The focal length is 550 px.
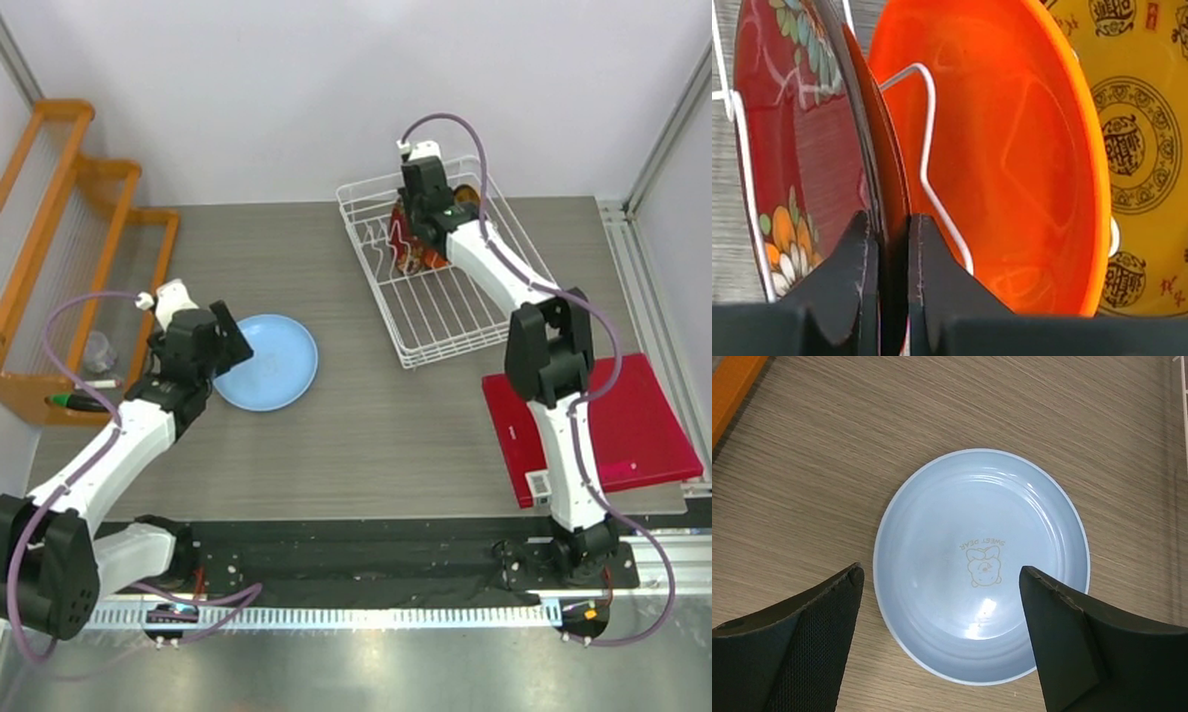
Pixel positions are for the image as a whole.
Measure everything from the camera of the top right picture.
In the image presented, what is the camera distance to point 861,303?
85 mm

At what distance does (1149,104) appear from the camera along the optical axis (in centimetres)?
21.5

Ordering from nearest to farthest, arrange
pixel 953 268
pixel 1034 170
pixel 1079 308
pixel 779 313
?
1. pixel 779 313
2. pixel 953 268
3. pixel 1079 308
4. pixel 1034 170

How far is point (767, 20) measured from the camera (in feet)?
0.60

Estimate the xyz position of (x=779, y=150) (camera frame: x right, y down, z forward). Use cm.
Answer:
(-6.0, -1.0, 19.0)

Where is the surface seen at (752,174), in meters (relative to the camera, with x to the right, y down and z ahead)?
(-0.075, -0.001, 0.204)

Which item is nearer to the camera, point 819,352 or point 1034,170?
point 819,352

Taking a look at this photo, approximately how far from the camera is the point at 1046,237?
6.81 inches

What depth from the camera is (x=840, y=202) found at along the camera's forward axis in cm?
16.4

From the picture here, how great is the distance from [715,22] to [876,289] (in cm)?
20.8

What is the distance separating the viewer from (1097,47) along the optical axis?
23.1cm

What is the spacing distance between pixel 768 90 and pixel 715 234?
99 millimetres

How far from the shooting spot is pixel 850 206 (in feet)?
0.52

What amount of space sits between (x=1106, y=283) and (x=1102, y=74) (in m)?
0.09

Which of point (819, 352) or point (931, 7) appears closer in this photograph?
point (819, 352)

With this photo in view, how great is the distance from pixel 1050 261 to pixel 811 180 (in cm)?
8.0

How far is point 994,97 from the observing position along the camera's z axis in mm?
187
